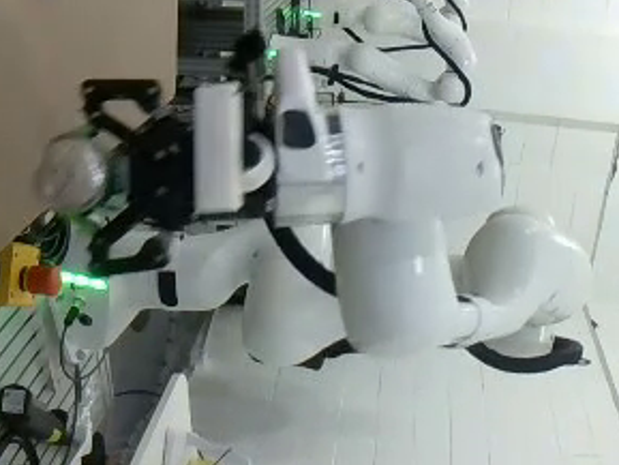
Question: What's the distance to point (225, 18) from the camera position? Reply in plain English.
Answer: Looks like 310cm.

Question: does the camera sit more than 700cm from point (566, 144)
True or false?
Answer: false

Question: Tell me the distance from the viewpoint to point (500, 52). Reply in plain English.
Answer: It's about 437cm away.

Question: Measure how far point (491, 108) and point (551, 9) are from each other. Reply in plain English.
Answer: Close to 69cm.

